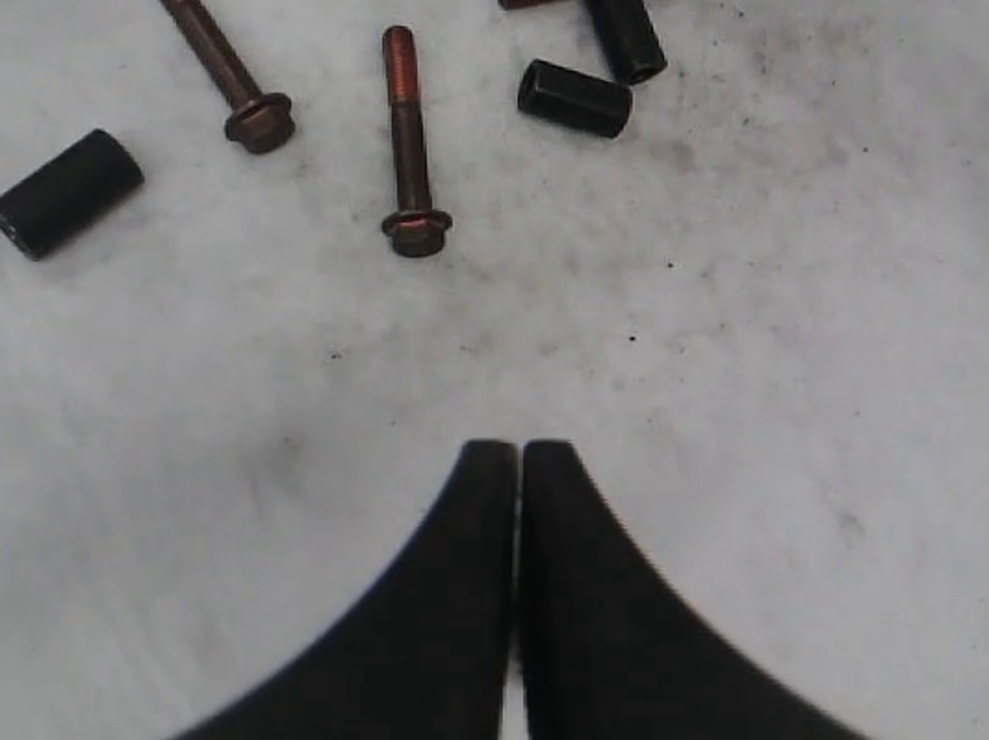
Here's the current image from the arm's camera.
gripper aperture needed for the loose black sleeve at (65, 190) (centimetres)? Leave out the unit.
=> 1.8
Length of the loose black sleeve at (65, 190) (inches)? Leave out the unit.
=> 1.4
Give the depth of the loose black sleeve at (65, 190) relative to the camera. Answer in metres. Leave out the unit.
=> 0.229
